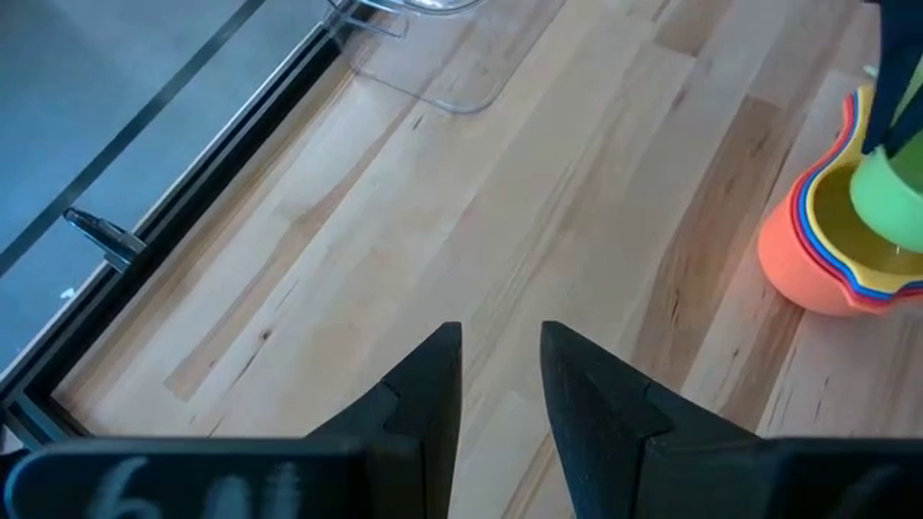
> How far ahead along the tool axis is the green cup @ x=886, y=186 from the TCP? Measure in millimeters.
110
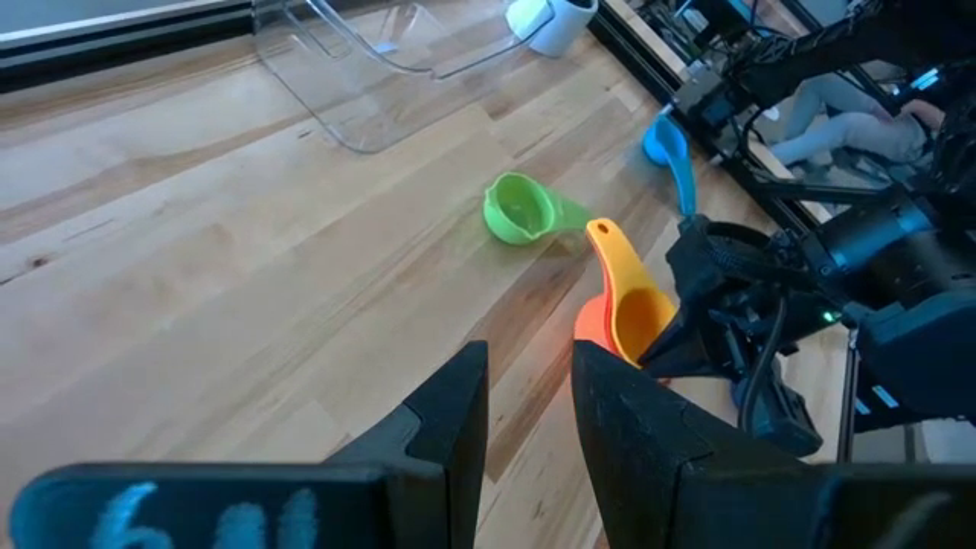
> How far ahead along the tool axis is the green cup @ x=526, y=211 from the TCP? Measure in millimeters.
370
